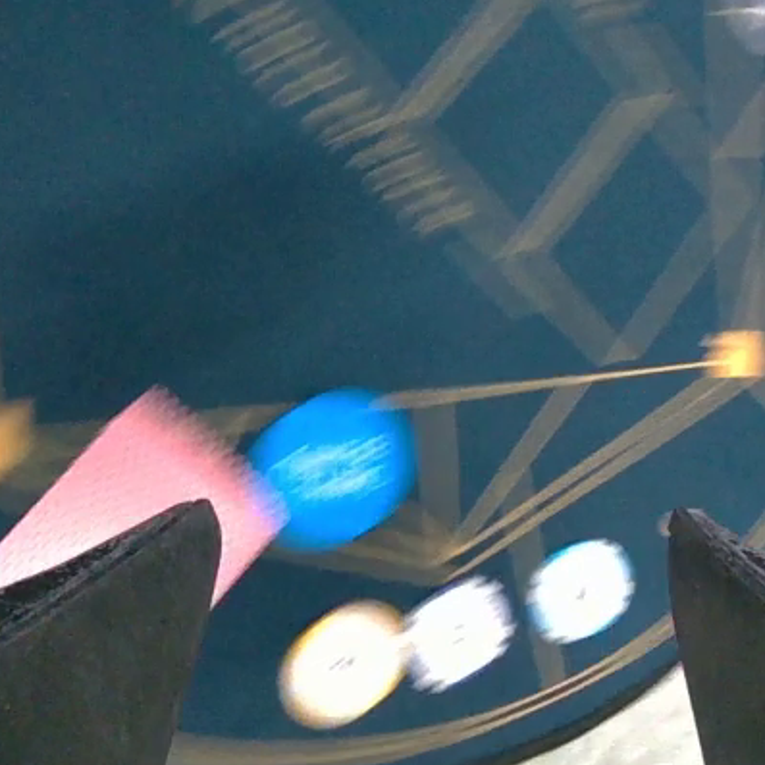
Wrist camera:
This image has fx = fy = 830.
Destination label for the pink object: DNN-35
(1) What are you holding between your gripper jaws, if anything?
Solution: Nothing, the jaws look empty
(2) Can the hand, opened 4.4in, get around the blue disc at (x=330, y=467)?
Solution: Yes
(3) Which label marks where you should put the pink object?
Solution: The pink object should go to DNN-35.
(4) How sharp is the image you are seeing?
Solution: Blurry, with motion smear
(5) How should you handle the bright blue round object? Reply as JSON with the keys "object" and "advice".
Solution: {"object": "bright blue round object", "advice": "Close the jaws slowly on opposite edges and avoid bumping the pink object beside it."}
(6) Please tell me the depth of the blue disc at (x=330, y=467) as seen from the camera.
Solution: 10.9in
